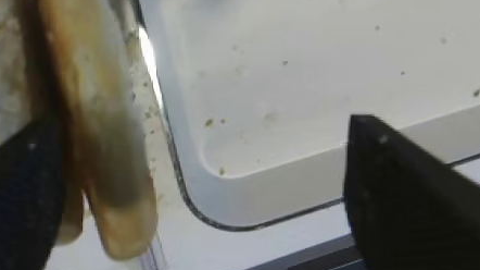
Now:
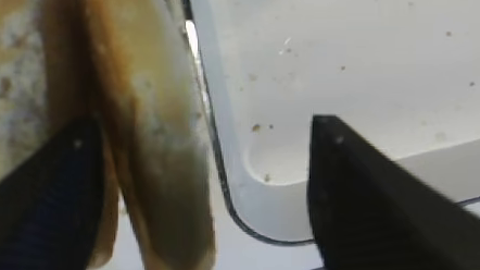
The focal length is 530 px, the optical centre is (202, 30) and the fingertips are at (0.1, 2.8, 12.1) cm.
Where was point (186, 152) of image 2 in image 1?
[119, 113]
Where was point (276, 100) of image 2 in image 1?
[226, 96]
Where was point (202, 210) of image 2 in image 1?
[139, 165]
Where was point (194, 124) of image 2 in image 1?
[129, 90]
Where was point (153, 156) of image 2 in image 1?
[93, 117]
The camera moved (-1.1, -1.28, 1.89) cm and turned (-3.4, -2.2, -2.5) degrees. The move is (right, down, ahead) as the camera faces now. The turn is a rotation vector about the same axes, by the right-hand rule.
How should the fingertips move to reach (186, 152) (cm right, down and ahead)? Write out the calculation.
Match in image 1: (119, 113)
Lens distortion: small
Without the rotation = (119, 113) rotated by (3.4, 2.2, 2.5) degrees = (137, 77)
Shift in y = 77 - 152 = -75 px
Pixels from centre = 77 - 30 = 47 px
Depth = (focal length · move down - pixels from centre · move ahead) / shift = (530 · (-1.28) - 47 · 1.89) / (-75) = (-678.4 - 88.83) / (-75) = -767.23 / (-75) = 10.2 cm
Right of the camera = (x - centre x) · depth / focal length = (186 - 202) · 10.2 / 530 = -0.3 cm
Down from the camera = (y - centre y) · depth / focal length = (152 - 30) · 10.2 / 530 = 2.3 cm
From the fingertips = (right, down, depth) - fingertips = (-0.3, 2.3, 10.2) - (0.1, 2.8, 12.1) = (-0.4, -0.5, -1.9) cm
Between the fingers? maybe
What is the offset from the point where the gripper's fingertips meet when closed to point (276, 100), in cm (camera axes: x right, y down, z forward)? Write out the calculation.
Match in image 1: (226, 96)
Lens distortion: small
Without the rotation = (226, 96) rotated by (3.4, 2.2, 2.5) degrees = (244, 66)
Shift in y = 66 - 100 = -34 px
Pixels from centre = 66 - 30 = 36 px
Depth = (focal length · move down - pixels from centre · move ahead) / shift = (530 · (-1.28) - 36 · 1.89) / (-34) = (-678.4 - 68.04) / (-34) = -746.44 / (-34) = 22.0 cm
Right of the camera = (x - centre x) · depth / focal length = (276 - 202) · 22.0 / 530 = 3.1 cm
Down from the camera = (y - centre y) · depth / focal length = (100 - 30) · 22.0 / 530 = 2.9 cm
From the fingertips = (right, down, depth) - fingertips = (3.1, 2.9, 22.0) - (0.1, 2.8, 12.1) = (3.0, 0.1, 9.9) cm
Between the fingers? no
